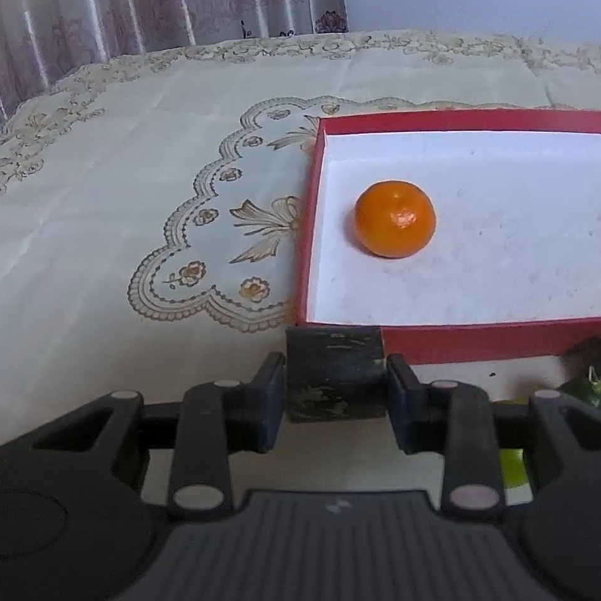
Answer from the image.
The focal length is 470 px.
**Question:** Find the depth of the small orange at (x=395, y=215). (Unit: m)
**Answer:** 0.242 m.

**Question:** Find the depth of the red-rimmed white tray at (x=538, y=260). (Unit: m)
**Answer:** 0.248 m.

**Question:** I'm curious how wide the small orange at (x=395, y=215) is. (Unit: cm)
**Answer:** 4.4 cm.

